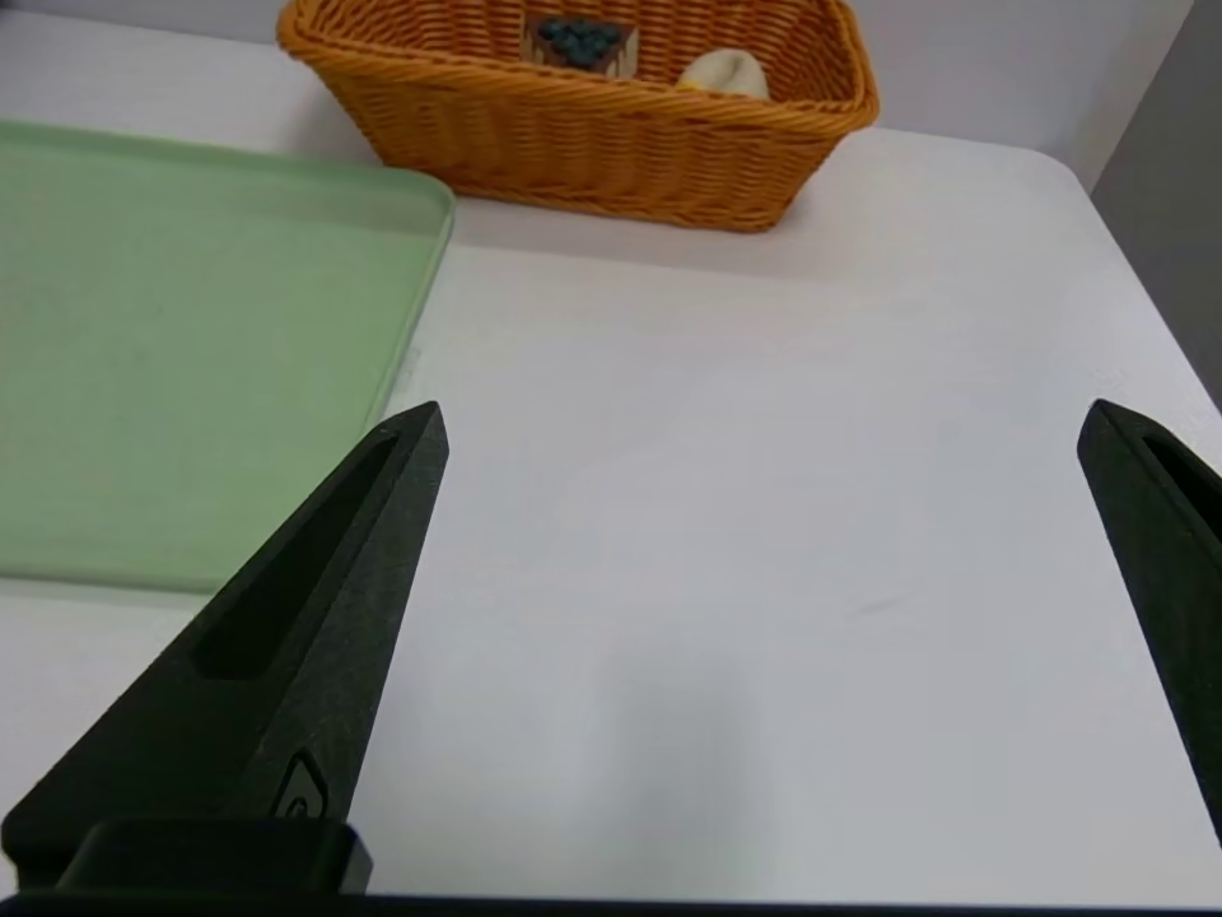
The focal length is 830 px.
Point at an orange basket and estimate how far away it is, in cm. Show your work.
Pixel: (532, 135)
Edge pixels: (350, 115), (876, 115)
Size in pixels = 876 - 350 = 526 px
Actual size: about 25.6 cm
Depth = focal length * actual size / size in pixels = 830 * 25.6 / 526 = 40.4 cm
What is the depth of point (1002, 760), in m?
0.276
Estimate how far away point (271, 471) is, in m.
0.312
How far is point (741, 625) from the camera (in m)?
0.297
